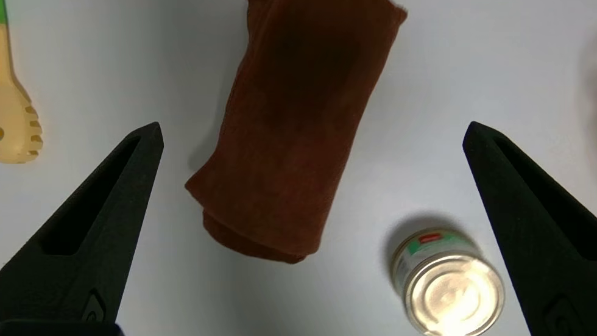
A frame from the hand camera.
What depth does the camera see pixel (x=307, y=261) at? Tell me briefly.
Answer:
Relative to the camera, pixel (x=307, y=261) sits at a depth of 292 mm.
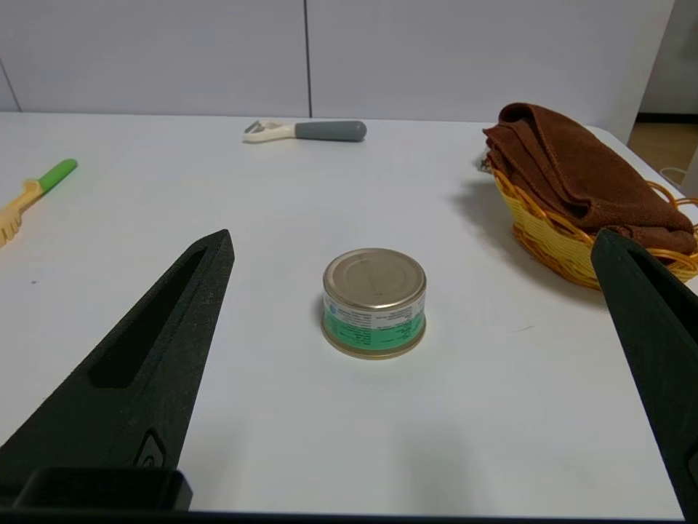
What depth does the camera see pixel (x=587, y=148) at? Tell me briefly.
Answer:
Relative to the camera, pixel (x=587, y=148) sits at a depth of 329 mm.
